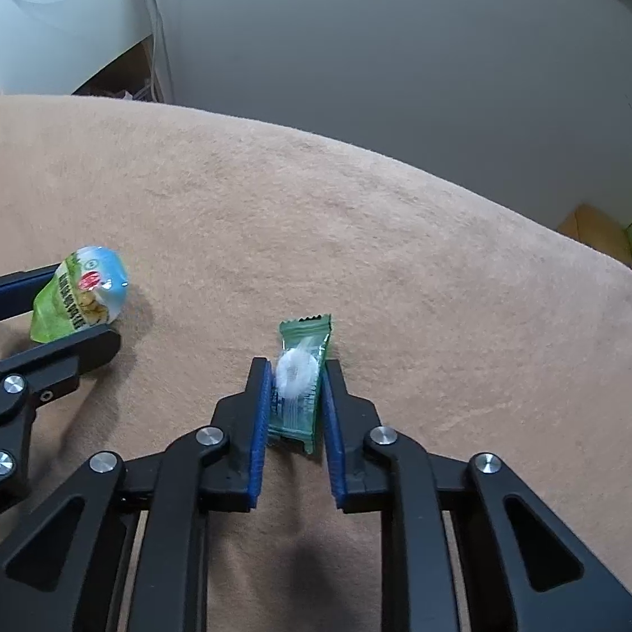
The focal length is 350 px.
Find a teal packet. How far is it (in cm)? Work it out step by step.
Position in the image: (304, 339)
Opposite edges: (289, 438), (306, 318)
Apparent size = √((306 − 289)² + (438 − 318)²) = 121 px
Real size ≈ 3.9 cm
Depth = focal length × real size / apparent size = 350 × 3.9 / 121 = 11.3 cm
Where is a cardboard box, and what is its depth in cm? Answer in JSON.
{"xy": [575, 227], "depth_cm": 51.0}
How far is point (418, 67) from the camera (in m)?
0.46
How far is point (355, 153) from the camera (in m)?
0.17
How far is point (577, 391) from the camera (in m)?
0.11
